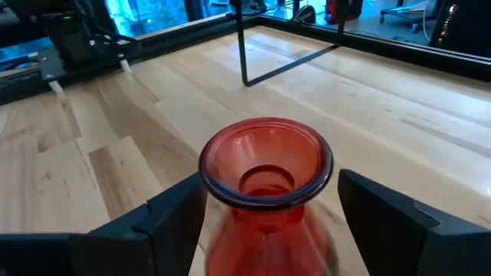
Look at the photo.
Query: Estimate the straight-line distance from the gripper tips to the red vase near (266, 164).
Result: Approx. 0.015 meters
